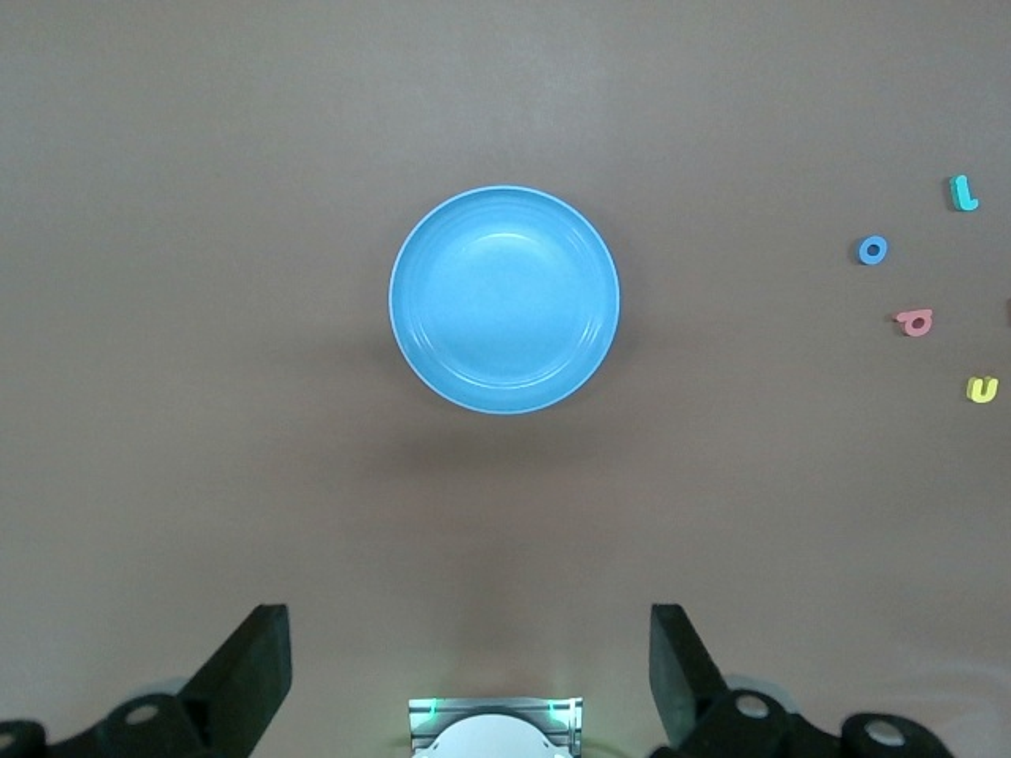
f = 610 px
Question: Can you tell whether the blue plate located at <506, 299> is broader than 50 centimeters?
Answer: No.

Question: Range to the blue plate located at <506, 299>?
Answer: 540 millimeters.

